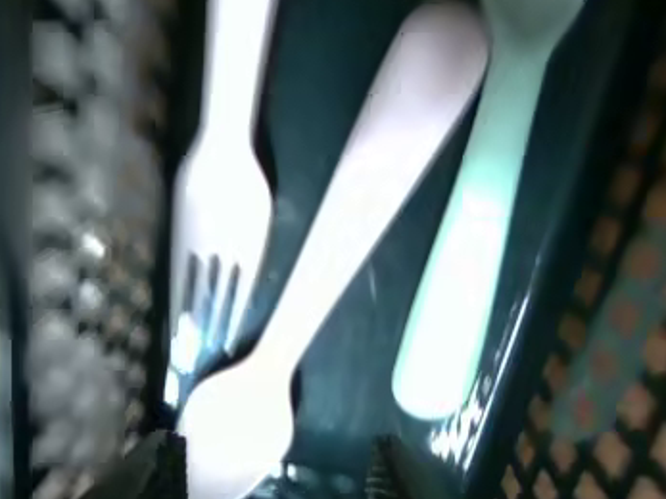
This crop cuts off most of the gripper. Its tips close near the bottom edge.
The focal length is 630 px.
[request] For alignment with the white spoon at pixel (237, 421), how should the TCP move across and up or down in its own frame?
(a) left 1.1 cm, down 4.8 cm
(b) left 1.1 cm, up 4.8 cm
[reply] (a)
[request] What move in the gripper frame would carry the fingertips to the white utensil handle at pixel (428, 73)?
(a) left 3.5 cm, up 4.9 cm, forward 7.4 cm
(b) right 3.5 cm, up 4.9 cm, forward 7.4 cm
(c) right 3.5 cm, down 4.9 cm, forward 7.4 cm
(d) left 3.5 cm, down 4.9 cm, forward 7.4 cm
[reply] (b)
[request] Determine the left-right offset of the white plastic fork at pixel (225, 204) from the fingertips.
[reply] left 1.2 cm
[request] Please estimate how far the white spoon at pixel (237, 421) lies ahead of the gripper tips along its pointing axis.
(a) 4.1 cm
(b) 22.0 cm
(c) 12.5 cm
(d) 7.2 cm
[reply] (d)
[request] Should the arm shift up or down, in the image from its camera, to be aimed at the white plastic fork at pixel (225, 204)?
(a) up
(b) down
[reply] (a)
